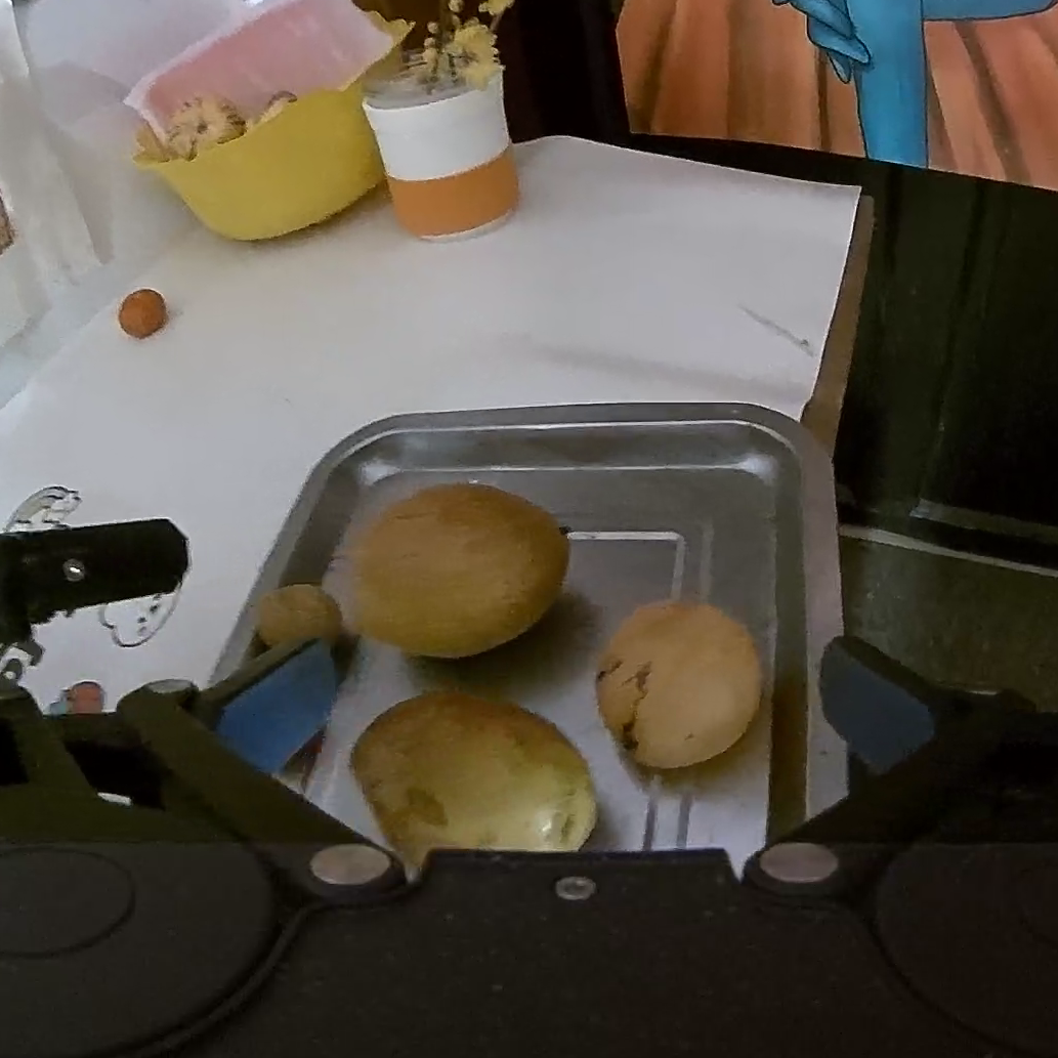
Query: How much distance separates the camera from the metal tray? A rough figure will do. Use a full sentence.
Result: The distance from the camera to the metal tray is 27 cm.
Query: What does the larger tan fruit at (456, 568) measure across? A rough figure will do. Use a full sentence.
Result: To grasp the larger tan fruit at (456, 568), the gripper must open about 7 cm.
Query: how far between the metal tray at (712, 504) and the orange-and-white cup at (445, 143)
A rough figure will do. Use a full sentence.
Result: From the metal tray at (712, 504) to the orange-and-white cup at (445, 143) it is 26 cm.
Query: Who's closer to the camera, the yellow bowl or the larger tan fruit at (456, 568)? Use a full sentence.
Result: Comparing the yellow bowl and the larger tan fruit at (456, 568), the smaller distance from the camera belongs to the larger tan fruit.
